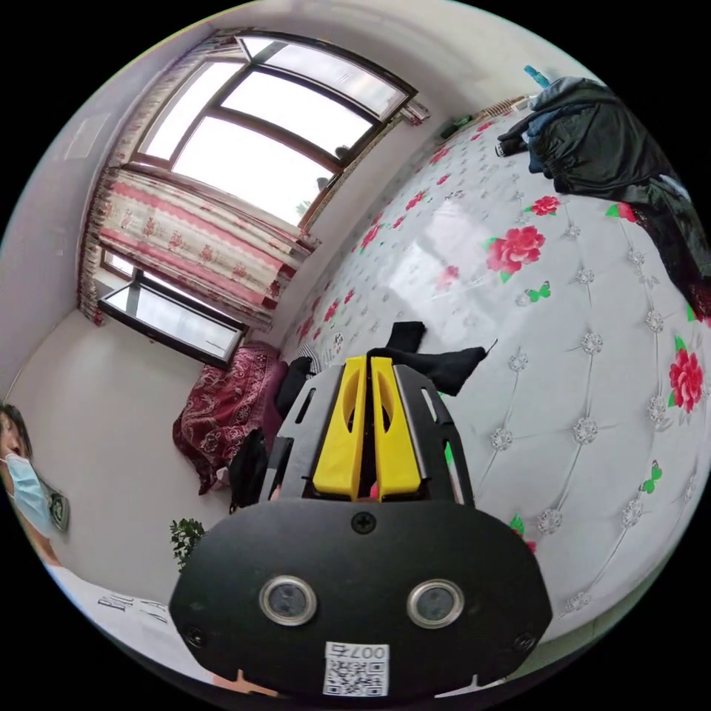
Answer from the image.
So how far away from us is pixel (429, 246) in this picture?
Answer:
Approx. 65.6 cm
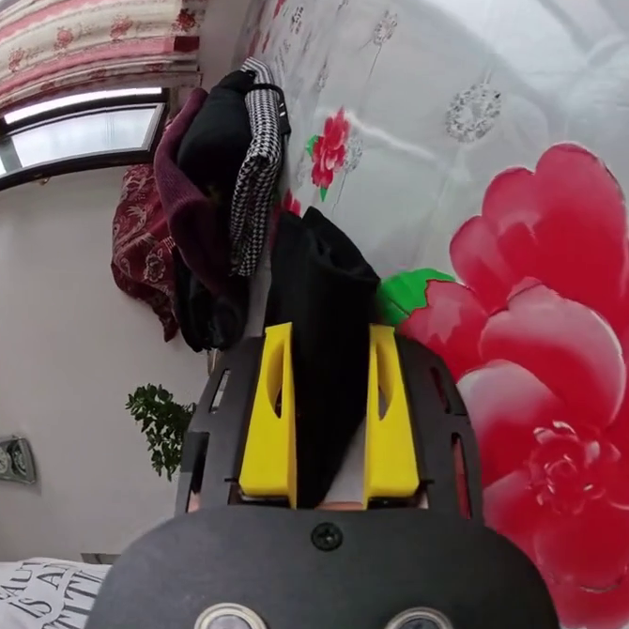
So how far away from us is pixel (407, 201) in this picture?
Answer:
Approx. 15.7 cm
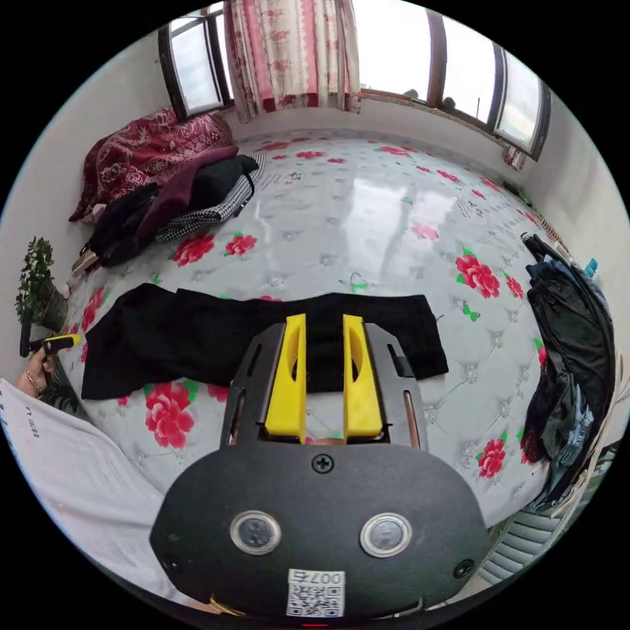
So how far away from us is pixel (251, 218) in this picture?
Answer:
Approx. 51.8 cm
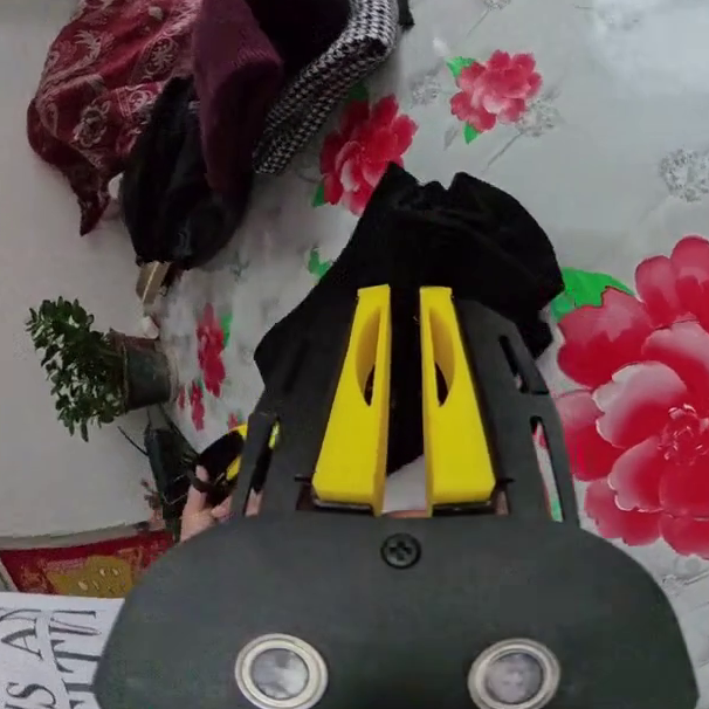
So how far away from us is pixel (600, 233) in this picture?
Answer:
Approx. 17.7 cm
